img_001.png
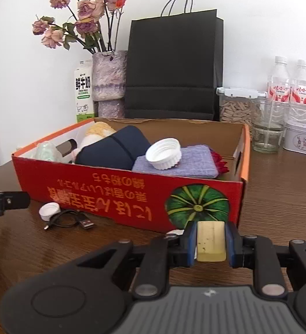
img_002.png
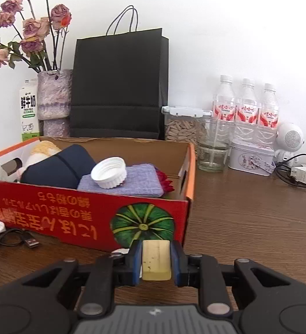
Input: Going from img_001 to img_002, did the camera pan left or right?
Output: right
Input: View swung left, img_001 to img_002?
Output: no
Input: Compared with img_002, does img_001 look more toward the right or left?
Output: left
